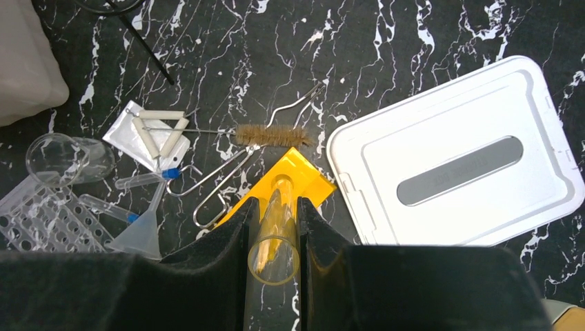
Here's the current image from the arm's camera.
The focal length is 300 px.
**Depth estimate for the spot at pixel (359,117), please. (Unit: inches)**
approx. 15.1 in

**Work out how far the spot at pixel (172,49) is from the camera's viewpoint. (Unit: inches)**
approx. 14.8 in

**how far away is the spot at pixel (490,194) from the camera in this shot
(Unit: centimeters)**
approx. 37.2 cm

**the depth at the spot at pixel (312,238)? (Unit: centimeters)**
approx. 9.0 cm

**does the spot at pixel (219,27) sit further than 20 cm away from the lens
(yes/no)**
yes

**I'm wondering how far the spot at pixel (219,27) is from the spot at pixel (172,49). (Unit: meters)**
approx. 0.065 m

